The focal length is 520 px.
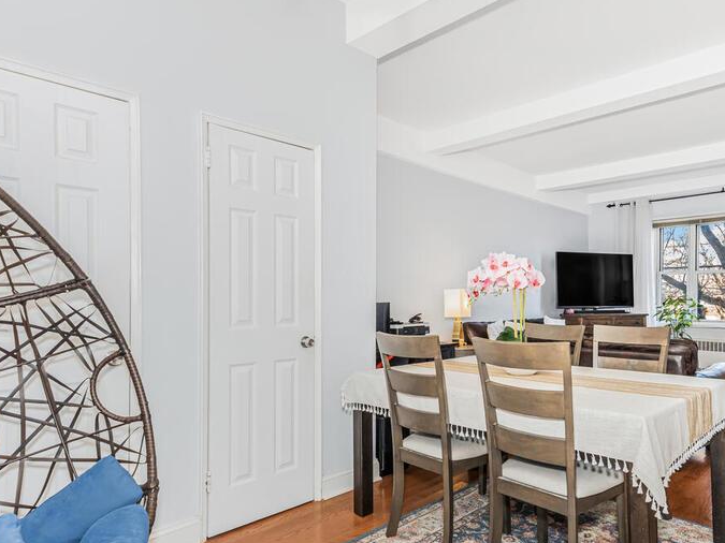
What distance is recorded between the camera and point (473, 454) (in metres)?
2.17

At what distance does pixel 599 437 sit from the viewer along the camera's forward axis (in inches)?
64.1

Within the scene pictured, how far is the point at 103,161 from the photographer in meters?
2.29

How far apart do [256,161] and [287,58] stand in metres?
0.62

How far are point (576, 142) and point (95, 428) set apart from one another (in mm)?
5171

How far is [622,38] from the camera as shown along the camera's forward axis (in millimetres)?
3323

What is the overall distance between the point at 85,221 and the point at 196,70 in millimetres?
875

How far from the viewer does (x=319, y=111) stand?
305 cm

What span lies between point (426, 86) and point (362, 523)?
10.8 ft

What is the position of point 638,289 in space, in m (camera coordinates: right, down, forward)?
(4.14, 0.27, 7.42)

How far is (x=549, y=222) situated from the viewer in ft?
23.8

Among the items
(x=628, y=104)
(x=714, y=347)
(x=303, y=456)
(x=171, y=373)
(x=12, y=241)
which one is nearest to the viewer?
(x=12, y=241)

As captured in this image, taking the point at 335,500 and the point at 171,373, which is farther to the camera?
the point at 335,500

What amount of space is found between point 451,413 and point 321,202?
142 centimetres

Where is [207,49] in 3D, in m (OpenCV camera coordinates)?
(-0.71, -1.03, 2.62)

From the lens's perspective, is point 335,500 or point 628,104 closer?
point 335,500

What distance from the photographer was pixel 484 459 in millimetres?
2202

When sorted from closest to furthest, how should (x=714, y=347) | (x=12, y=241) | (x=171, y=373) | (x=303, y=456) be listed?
1. (x=12, y=241)
2. (x=171, y=373)
3. (x=303, y=456)
4. (x=714, y=347)

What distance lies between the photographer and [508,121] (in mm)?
4709

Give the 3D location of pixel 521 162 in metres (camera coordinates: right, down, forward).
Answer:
(1.99, -1.34, 6.41)

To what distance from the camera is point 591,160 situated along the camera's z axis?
246 inches

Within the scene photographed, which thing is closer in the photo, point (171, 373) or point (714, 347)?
point (171, 373)

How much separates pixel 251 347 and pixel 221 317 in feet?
0.73
